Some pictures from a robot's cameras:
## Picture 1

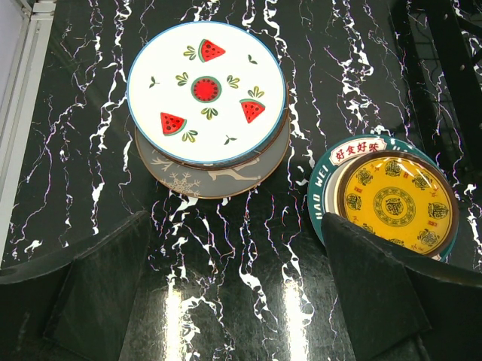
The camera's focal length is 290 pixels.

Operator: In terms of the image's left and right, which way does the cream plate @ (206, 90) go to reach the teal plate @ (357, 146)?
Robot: Right
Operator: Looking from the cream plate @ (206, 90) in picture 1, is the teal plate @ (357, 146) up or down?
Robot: Down
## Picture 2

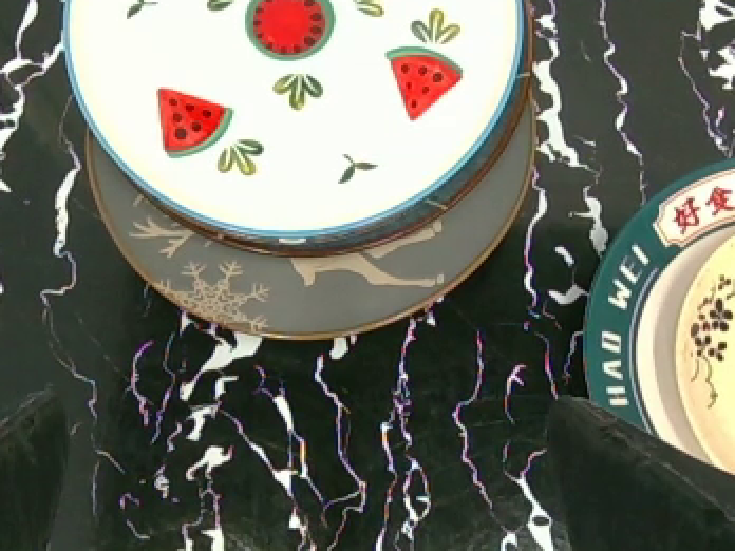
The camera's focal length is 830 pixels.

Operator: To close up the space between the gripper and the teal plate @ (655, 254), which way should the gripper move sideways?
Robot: Right
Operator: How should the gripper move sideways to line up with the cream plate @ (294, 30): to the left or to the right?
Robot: Left
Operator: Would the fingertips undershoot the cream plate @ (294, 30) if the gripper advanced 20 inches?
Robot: No
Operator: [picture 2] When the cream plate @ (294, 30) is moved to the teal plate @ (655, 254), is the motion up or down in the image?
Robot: Down
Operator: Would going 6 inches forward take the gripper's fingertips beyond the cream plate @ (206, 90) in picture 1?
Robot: No
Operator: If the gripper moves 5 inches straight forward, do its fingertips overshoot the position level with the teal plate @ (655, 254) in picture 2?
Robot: No
